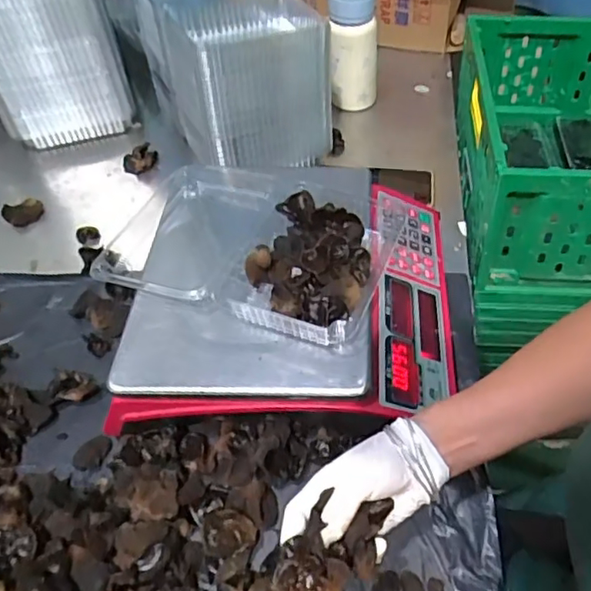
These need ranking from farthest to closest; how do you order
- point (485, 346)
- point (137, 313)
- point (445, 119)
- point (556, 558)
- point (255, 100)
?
point (445, 119), point (485, 346), point (255, 100), point (137, 313), point (556, 558)

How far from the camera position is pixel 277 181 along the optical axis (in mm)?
621

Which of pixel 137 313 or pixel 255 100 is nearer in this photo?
pixel 137 313

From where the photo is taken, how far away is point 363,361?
513 millimetres

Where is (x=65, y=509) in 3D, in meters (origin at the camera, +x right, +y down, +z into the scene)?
(-0.183, 0.172, 0.511)

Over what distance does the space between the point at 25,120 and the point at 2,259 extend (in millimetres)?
223

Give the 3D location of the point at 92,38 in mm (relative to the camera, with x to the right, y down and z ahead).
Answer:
(-273, -352, 835)

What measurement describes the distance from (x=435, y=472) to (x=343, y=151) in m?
0.571

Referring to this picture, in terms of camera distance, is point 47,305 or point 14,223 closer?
point 47,305

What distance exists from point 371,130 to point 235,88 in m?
0.292

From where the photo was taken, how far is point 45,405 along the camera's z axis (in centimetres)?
62.1

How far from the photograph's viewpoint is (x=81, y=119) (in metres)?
0.911

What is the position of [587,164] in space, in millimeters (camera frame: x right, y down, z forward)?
(447, -201, 848)

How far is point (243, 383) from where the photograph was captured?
506 mm

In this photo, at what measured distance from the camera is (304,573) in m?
0.489

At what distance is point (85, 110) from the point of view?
0.903 meters

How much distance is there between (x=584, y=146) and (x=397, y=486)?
0.721m

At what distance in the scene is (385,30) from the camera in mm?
1026

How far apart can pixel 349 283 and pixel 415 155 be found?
398 millimetres

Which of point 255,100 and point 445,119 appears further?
point 445,119

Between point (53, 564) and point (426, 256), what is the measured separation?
0.449 meters

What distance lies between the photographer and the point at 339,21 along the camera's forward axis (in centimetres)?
84.5

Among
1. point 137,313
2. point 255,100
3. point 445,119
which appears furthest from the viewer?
point 445,119
